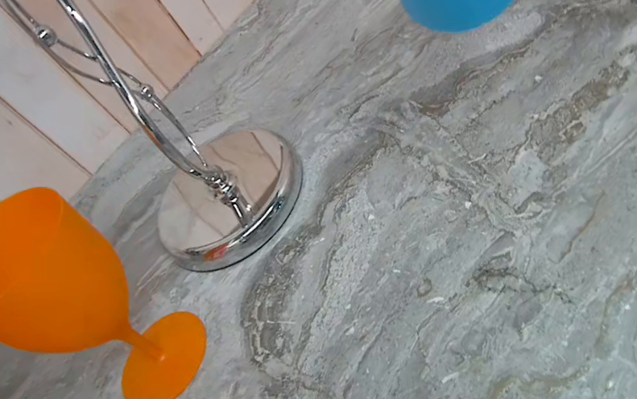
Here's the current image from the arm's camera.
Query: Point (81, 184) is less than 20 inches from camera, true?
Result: No.
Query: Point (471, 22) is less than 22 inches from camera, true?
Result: Yes.
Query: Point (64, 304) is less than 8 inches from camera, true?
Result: No.
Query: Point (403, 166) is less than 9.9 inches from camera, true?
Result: No.
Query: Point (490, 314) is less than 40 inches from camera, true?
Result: Yes.
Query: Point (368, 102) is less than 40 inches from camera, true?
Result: Yes.
